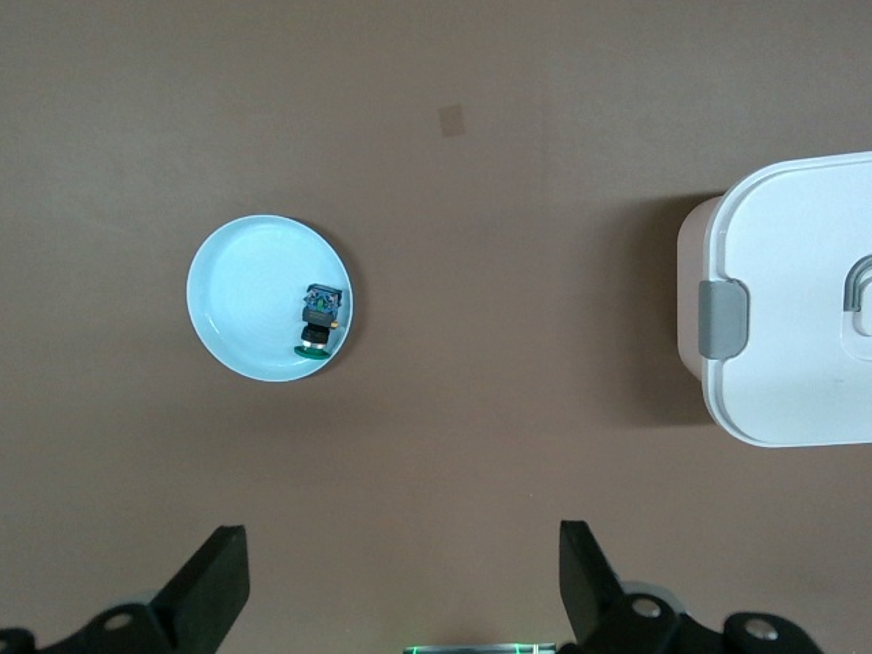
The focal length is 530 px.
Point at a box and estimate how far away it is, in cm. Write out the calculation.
Pixel: (804, 273)
Edge pixels: (774, 164), (774, 447)
Span in pixels = 447 − 164 = 283 px
Real span ≈ 22.9 cm
Depth = focal length × real span ÷ span in pixels = 530 × 22.9 ÷ 283 = 42.9 cm
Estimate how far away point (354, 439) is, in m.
0.623
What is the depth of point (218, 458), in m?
0.637
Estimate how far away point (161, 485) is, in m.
0.649
